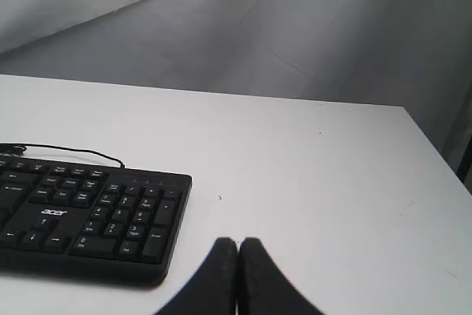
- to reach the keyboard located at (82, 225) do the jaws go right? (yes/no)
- No
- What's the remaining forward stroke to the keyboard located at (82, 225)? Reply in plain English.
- Only counting the approach direction, the keyboard located at (82, 225) is forward of the fingertip plane by 21 centimetres.
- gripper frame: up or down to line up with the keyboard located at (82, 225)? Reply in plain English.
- In the gripper's frame, the vertical direction toward the keyboard located at (82, 225) is down.
